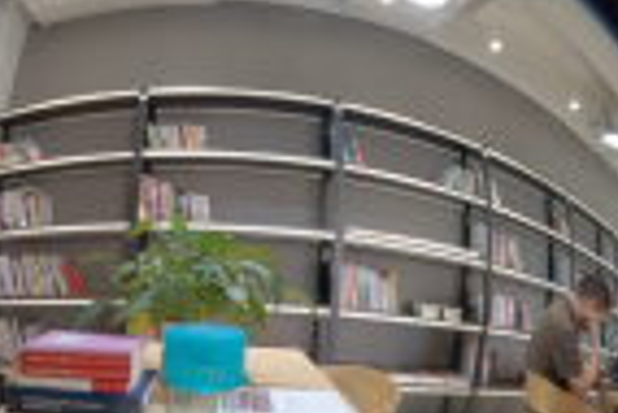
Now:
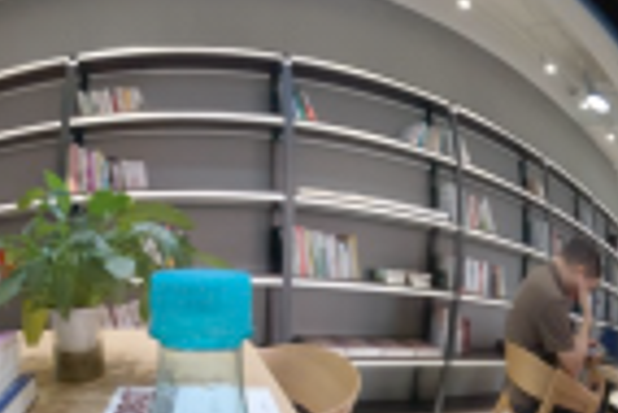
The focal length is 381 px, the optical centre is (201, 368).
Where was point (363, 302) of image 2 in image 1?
[400, 333]
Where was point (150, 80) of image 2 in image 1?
[214, 119]
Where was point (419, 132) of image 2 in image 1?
[455, 175]
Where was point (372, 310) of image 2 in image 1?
[408, 342]
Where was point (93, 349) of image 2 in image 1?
hidden
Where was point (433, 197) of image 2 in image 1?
[465, 237]
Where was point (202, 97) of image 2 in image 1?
[260, 138]
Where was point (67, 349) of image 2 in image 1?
hidden
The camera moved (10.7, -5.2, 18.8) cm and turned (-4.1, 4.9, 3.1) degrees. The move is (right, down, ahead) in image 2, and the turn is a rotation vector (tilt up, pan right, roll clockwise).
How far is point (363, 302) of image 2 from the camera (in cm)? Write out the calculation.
Match in image 1: (400, 333)
Lens distortion: too large to triangulate
Depth ~ 215.9 cm
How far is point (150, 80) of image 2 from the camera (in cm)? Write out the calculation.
Match in image 1: (214, 119)
Lens distortion: too large to triangulate
Depth ~ 167.4 cm
